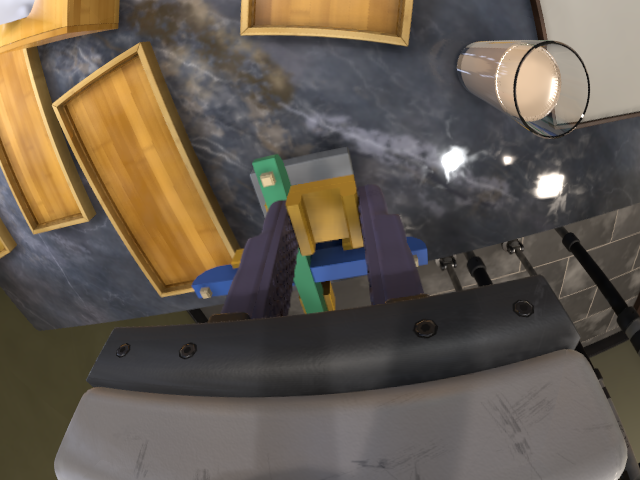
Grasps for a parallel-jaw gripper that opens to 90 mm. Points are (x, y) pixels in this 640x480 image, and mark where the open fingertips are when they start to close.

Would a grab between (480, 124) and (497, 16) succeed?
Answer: No

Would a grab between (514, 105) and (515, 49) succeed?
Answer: No

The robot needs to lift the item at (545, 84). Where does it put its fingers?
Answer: [[503, 122], [520, 30]]

